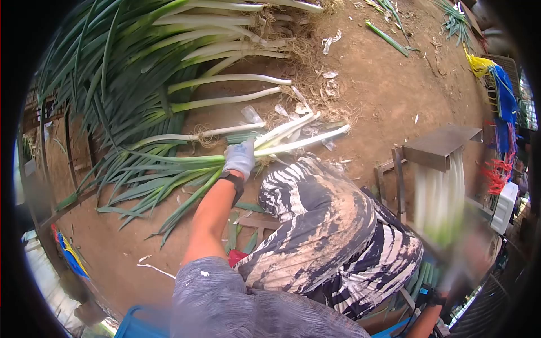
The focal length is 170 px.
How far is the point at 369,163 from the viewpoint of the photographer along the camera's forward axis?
1.942 ft

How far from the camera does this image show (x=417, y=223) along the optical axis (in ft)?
1.34

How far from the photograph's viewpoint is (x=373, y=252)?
0.942 ft

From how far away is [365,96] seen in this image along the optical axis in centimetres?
53.6

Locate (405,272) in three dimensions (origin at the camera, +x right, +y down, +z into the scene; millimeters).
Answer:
(230, 177, 212)

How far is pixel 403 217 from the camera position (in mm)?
442

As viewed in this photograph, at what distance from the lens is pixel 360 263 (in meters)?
0.29

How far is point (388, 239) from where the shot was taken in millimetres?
281

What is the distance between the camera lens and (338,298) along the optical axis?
0.930 feet

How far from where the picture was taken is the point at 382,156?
1.919 feet
